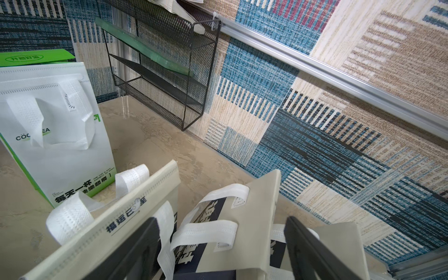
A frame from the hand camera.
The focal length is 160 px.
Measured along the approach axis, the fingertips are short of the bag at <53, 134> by 6 inches.
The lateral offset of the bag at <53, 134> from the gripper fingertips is 11 inches left.
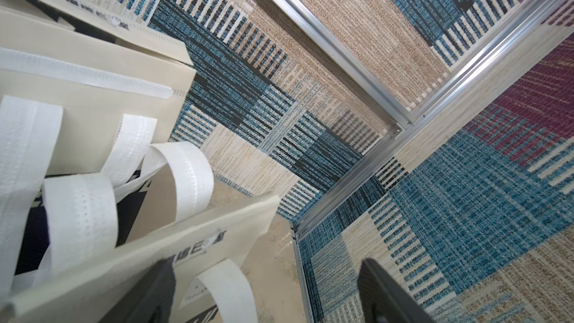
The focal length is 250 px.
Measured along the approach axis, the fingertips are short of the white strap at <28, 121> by 2 inches.
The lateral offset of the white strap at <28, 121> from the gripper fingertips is 5 inches left.
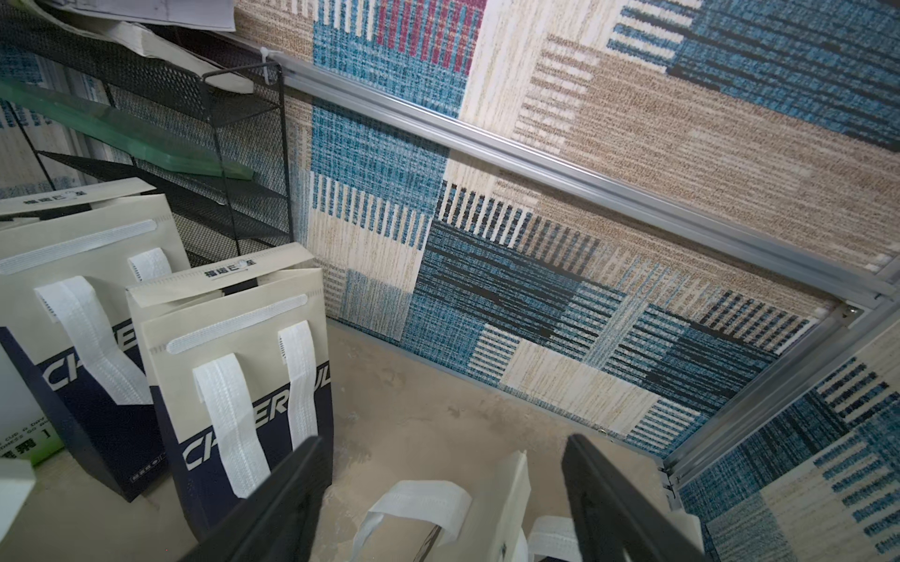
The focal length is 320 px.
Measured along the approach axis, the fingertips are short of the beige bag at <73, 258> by 6 inches.
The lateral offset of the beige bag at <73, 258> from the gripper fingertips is 11 inches left.
